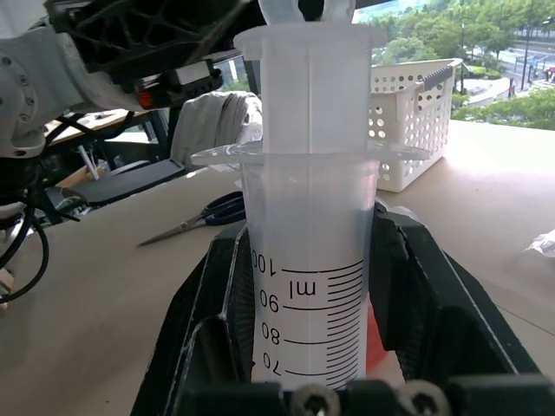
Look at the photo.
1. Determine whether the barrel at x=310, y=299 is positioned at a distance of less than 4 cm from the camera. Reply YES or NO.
NO.
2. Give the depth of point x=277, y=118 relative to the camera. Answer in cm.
7.9
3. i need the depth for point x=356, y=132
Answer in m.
0.080
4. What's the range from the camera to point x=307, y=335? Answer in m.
0.089
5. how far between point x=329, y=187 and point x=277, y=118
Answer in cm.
2.0
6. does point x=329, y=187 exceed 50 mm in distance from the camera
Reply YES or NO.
YES.
